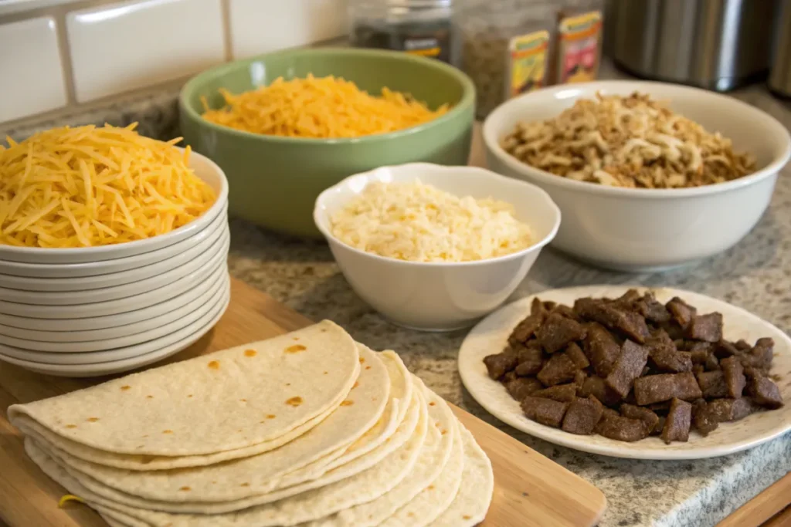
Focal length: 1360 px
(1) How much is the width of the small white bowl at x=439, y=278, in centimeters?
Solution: The real-world width of the small white bowl at x=439, y=278 is close to 14.6 centimetres.
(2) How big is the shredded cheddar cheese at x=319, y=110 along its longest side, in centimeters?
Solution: The object referred to as the shredded cheddar cheese at x=319, y=110 is roughly 18.4 centimetres long.
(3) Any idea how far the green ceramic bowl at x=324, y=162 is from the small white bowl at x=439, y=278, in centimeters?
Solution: The actual distance between the green ceramic bowl at x=324, y=162 and the small white bowl at x=439, y=278 is close to 15.2 centimetres.
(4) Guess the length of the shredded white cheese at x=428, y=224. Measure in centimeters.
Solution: The longest side of the shredded white cheese at x=428, y=224 is approximately 13.5 centimetres.
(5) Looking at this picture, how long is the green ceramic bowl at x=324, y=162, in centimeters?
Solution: Measured along its longest side, the green ceramic bowl at x=324, y=162 is about 21.3 centimetres.
